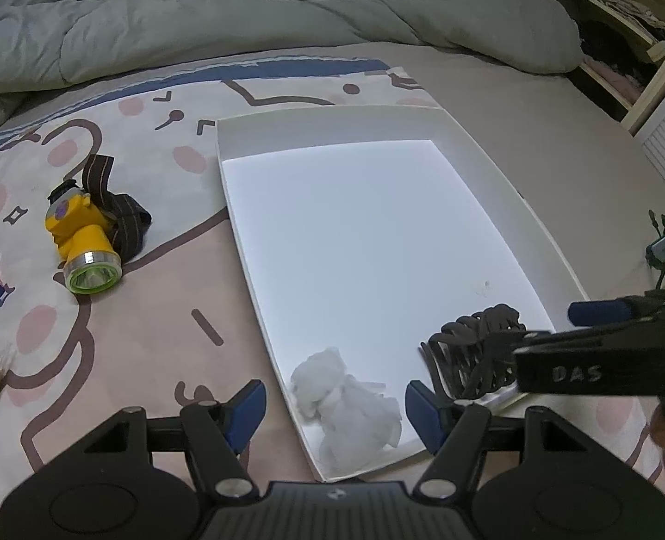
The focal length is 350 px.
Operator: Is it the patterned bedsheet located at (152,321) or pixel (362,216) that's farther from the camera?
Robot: pixel (362,216)
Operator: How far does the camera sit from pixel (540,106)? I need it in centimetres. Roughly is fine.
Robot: 63
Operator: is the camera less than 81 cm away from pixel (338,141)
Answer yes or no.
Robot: Yes
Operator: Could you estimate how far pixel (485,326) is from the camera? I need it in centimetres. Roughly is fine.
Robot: 22
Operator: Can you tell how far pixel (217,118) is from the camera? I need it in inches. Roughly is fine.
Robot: 14
